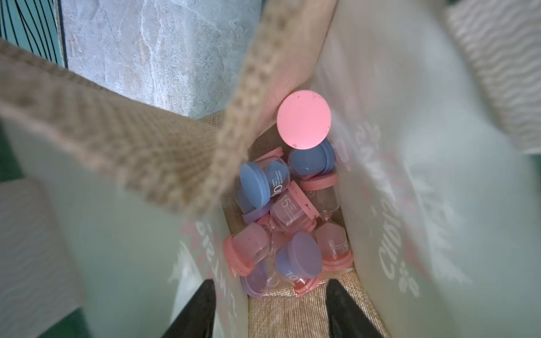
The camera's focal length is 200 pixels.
Query: Estimate the camera's range to pixel x=275, y=164. Answer in centimeters.
Result: 20.2 cm
Query: I want to know how far pixel x=93, y=21 is from the camera. Answer in centimeters.
Result: 26.8 cm
Query: Need to know the nearer one: pixel x=139, y=83 or pixel x=293, y=309.
Result: Pixel x=293, y=309
Query: From the camera, how far is pixel x=348, y=218, in centimeters?
Result: 22.6 cm
Query: Find the distance between pixel x=291, y=292 and the camera. Answer in centimeters.
Result: 22.4 cm
